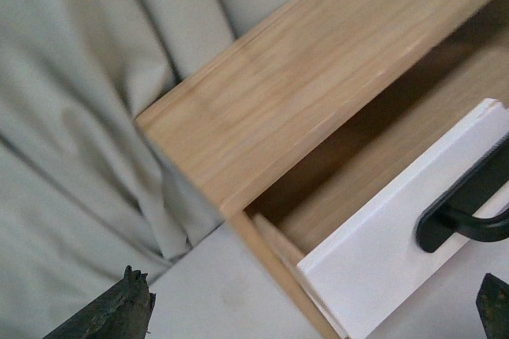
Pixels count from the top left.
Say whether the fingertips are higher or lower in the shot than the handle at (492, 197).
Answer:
lower
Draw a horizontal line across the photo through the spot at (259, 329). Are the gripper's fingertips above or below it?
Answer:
above
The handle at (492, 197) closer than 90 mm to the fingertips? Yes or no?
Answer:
no
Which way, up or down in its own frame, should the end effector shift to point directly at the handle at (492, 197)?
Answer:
down
